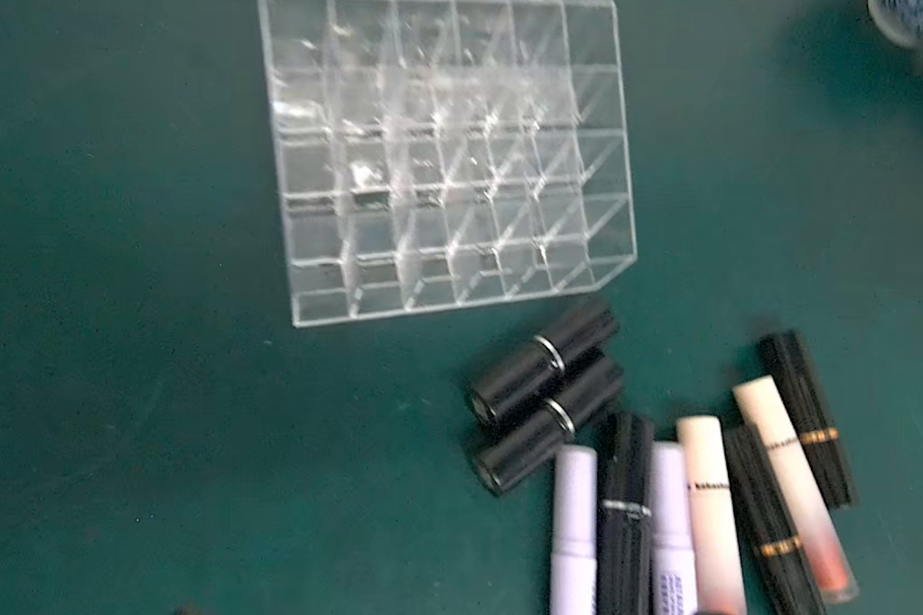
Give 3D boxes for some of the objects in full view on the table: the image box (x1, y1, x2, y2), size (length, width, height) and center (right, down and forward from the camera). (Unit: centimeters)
- black object: [469, 296, 619, 433], [7.5, 2.2, 1.7], [3.5, 2.2, 26.5] cm
- pink lip gloss tube: [733, 376, 859, 604], [9.1, 1.6, 1.6], [14.8, 7.6, 27.8] cm
- black object: [758, 331, 856, 509], [7.7, 1.7, 1.5], [16.2, 5.0, 29.1] cm

